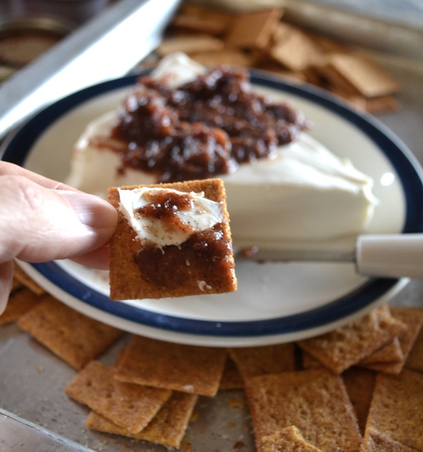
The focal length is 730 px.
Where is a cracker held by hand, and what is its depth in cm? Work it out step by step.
Position in the image: (170, 241)
Edges: (110, 263), (228, 221)
Span in pixels = √((228 - 110)² + (263 - 221)²) = 125 px
True span ≈ 3.5 cm
Distance = focal length × true span / span in pixels = 730 × 3.5 / 125 = 20.4 cm
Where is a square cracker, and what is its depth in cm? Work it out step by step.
Position in the image: (170, 256)
Edges: (109, 274), (230, 238)
Span in pixels = √((230 - 109)² + (274 - 238)²) = 126 px
True span ≈ 3.6 cm
Distance = focal length × true span / span in pixels = 730 × 3.6 / 126 = 20.9 cm
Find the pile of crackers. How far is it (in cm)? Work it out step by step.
Position in the image: (280, 53)
Edges: (172, 21), (399, 89)
Span in pixels = √((399 - 172)² + (89 - 21)²) = 237 px
True span ≈ 12.2 cm
Distance = focal length × true span / span in pixels = 730 × 12.2 / 237 = 37.6 cm
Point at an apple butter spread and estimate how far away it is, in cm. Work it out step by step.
Position in the image: (200, 125)
Edges: (98, 144), (303, 117)
Span in pixels = √((303 - 98)² + (144 - 117)²) = 207 px
True span ≈ 8.1 cm
Distance = focal length × true span / span in pixels = 730 × 8.1 / 207 = 28.6 cm
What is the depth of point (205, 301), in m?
0.26
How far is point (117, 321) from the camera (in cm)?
23.8
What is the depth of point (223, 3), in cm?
40.7
